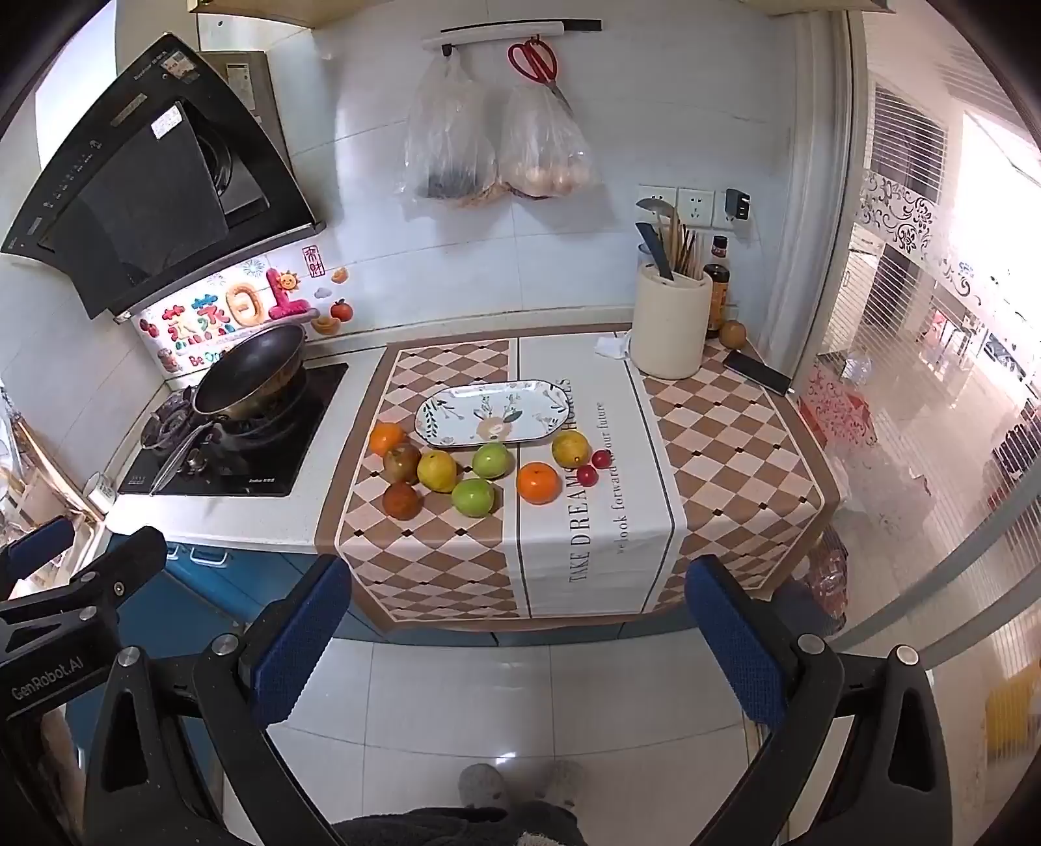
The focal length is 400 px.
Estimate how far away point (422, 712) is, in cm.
102.5
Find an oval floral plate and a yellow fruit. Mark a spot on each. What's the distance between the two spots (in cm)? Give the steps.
Oval floral plate: pixel (507, 412), depth ≈ 73.9 cm
Yellow fruit: pixel (435, 471), depth ≈ 60.6 cm
Difference in the image plane ≈ 14.6 cm
Depth difference = 73.9 − 60.6 = 13.3 cm
Distance = √(difference in the image plane² + depth difference²) = √(14.6² + 13.3²) = 19.7 cm
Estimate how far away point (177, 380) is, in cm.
101.0
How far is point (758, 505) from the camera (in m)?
0.547
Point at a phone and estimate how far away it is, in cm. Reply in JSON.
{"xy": [739, 362], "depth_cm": 78.0}
